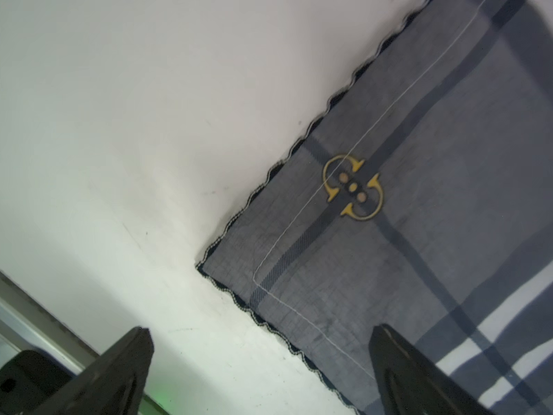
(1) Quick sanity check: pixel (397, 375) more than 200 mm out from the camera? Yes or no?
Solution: no
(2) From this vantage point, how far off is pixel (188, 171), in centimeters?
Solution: 13.0 cm
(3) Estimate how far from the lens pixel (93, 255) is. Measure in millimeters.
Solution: 134 mm
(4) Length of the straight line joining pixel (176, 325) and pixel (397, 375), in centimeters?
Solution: 12.4 cm
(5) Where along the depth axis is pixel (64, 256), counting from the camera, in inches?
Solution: 5.2 in
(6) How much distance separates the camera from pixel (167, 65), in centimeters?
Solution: 12.0 cm
